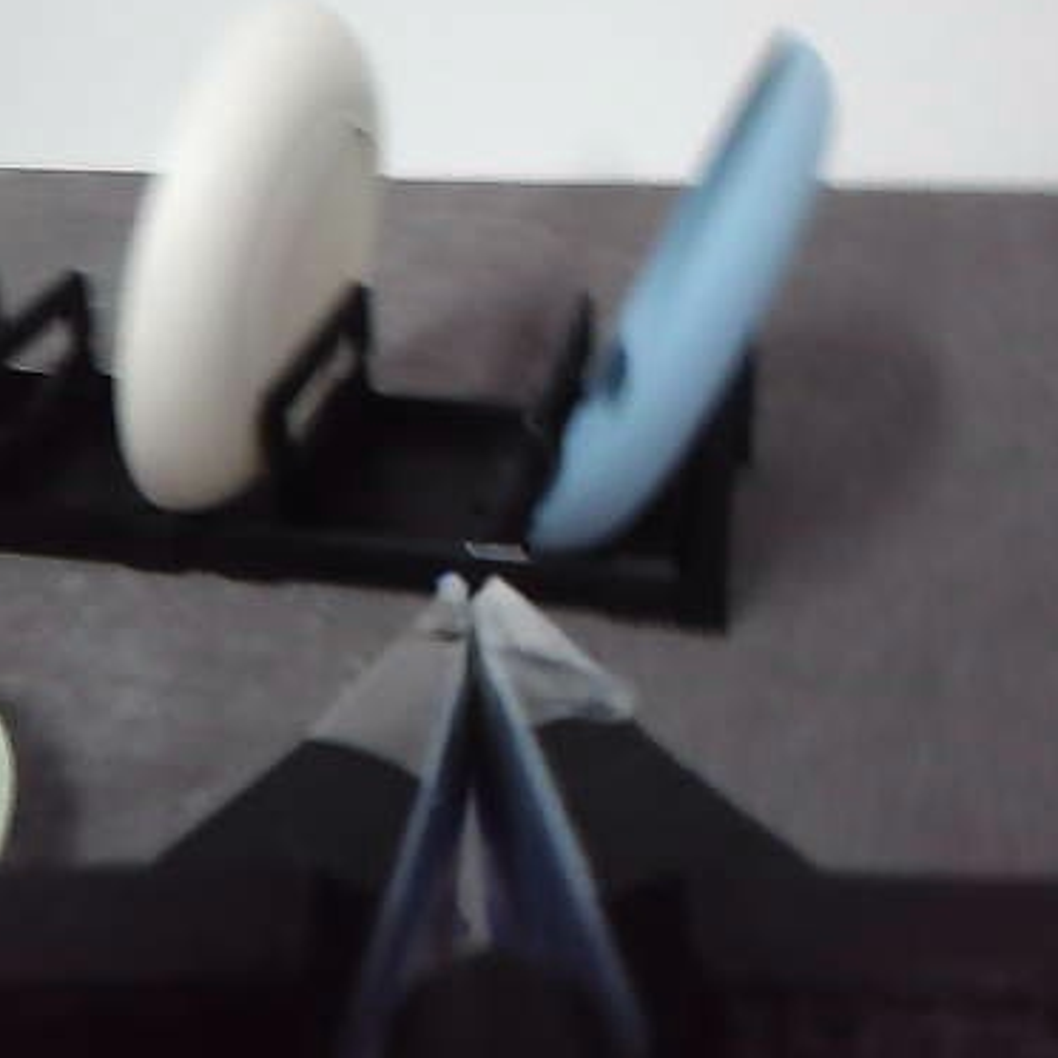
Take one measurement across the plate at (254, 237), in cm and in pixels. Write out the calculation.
Actual size ≈ 17.6 cm
Edge pixels: (146, 496), (344, 24)
Apparent size = √((344 - 146)² + (496 - 24)²) = 512 px
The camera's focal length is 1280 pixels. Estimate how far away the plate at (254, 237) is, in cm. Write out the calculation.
Distance from the camera = focal length · actual size / apparent size = 1280 · 17.6 / 512 = 44.0 cm
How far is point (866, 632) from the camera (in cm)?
42.8
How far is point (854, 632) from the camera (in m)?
0.429
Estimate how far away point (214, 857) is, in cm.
7.9
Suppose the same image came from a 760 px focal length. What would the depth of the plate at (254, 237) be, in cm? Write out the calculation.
Distance from the camera = focal length · actual size / apparent size = 760 · 17.6 / 512 = 26.1 cm
